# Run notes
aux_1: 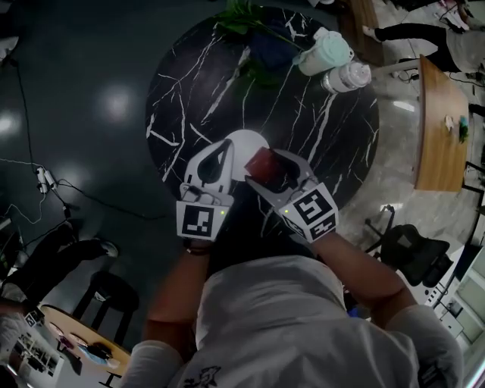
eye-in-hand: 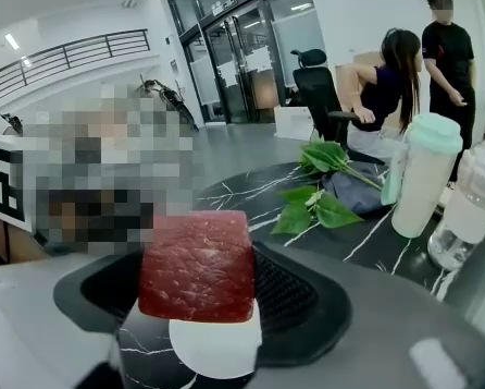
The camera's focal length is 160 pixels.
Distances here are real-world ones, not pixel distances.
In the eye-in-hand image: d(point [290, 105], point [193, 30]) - 3.33 m
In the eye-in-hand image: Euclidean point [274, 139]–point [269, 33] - 2.07 m
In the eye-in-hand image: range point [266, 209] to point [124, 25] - 6.47 m
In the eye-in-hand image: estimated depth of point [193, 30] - 2.75 m
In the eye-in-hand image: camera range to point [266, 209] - 0.40 m
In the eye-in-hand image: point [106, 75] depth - 2.77 m
